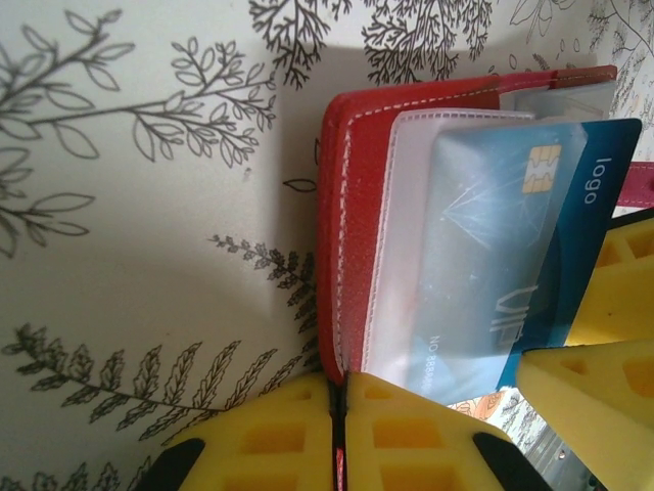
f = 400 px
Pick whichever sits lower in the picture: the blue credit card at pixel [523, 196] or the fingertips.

the fingertips

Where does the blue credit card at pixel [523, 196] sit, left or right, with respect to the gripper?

right

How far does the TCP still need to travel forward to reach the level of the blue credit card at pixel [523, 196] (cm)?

2 centimetres

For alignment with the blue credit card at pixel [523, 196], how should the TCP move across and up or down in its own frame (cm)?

4 centimetres to the right; 4 centimetres up

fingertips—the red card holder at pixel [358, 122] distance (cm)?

6 centimetres

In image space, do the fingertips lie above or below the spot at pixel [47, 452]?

above

